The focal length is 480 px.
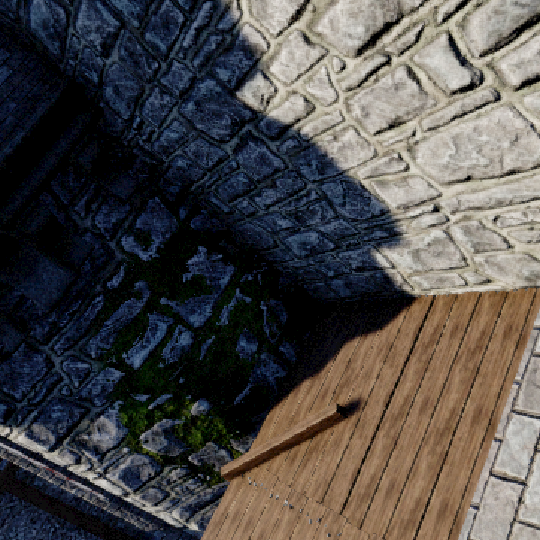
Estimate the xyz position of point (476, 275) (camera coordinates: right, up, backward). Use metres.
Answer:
(1.96, -0.06, -4.83)

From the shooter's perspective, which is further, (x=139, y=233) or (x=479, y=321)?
(x=139, y=233)

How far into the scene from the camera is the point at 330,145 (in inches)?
166

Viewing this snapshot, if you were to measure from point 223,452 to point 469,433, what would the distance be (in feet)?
12.5

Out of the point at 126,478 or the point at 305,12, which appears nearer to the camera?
the point at 305,12

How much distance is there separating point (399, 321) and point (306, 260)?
1.39m

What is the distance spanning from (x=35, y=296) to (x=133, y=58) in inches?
105

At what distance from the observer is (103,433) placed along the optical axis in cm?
657

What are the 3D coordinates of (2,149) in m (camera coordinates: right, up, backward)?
(-2.80, 1.25, -4.76)

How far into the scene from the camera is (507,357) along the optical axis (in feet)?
14.2

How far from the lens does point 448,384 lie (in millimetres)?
4610

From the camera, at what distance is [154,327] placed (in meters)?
5.93

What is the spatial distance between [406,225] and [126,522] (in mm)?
14538

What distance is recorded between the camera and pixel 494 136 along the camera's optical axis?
11.1ft

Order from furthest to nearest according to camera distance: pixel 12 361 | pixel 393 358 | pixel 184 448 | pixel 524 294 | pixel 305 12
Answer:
pixel 184 448, pixel 12 361, pixel 393 358, pixel 524 294, pixel 305 12

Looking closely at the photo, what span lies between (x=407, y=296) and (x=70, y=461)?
540cm

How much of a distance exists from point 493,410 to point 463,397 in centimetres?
32

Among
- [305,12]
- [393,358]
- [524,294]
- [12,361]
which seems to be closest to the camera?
[305,12]

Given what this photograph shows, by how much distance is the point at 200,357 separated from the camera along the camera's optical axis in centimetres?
621

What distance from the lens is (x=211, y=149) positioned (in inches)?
202

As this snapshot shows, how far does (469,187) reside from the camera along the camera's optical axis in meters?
3.89

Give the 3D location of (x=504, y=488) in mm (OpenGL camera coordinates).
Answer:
(1216, -1151, -2603)
